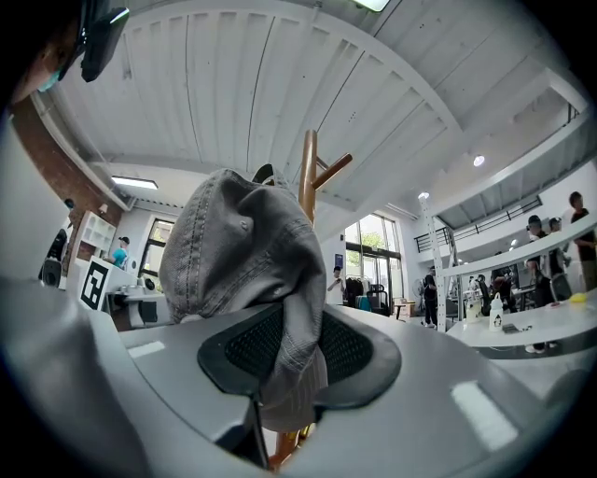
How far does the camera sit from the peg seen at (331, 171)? 24 centimetres
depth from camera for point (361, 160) 162 centimetres
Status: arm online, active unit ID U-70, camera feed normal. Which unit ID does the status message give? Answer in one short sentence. The active unit ID is U-70.
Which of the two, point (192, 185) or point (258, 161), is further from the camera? point (192, 185)
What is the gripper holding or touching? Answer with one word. Cap
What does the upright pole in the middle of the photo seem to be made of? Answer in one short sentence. It seems to be made of wood.
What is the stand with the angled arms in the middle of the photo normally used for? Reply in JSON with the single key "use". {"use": "hanging up clothing and accessories"}
